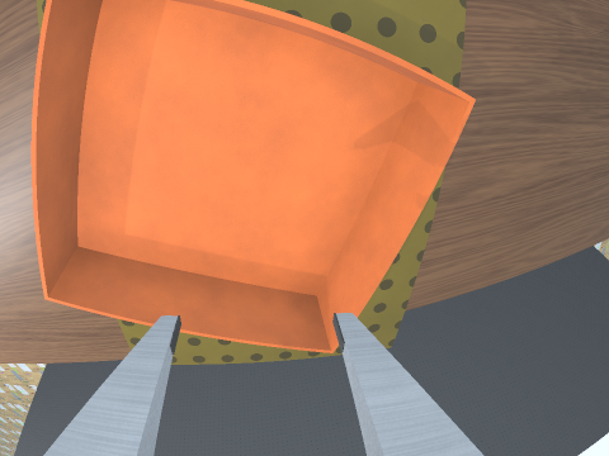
[request] What's the forward offset of the bin @ (227,165) from the fingertips along the tool axis (mm)?
[reply] 129 mm
[request] Please give the horizontal and the vertical move that line up the jaws with the bin @ (227,165). (in mm)
[reply] left: 20 mm / up: 31 mm
[request] Which way and how far, on each of its three axes, should the hand travel to reach the surface at (525,113) (mm)?
[reply] right: 243 mm / up: 88 mm / forward: 138 mm
[request] Would the hand remain short of the surface at (419,284) following a 73 mm forward move along its axis? Write 1 for yes and 0 for no.
[reply] 1
[request] How far ahead, along the approach direction, is the surface at (113,238) from the gripper fingers (mm)?
[reply] 133 mm
[request] Sideways move to line up with the surface at (113,238), please. (in mm)
[reply] left: 121 mm
